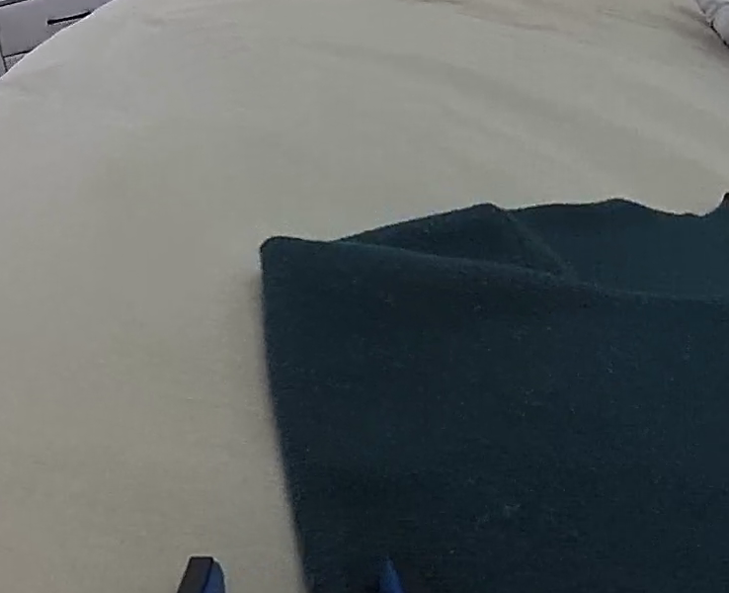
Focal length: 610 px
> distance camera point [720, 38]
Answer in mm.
I'd estimate 810 mm.
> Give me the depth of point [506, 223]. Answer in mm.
218 mm from the camera.
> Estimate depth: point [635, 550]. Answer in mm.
It's 123 mm away.
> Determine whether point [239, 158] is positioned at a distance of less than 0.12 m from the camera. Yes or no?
No.
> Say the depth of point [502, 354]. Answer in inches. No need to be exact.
Point [502, 354] sits about 7 in away.
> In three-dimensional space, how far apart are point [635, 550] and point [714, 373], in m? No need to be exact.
0.08 m
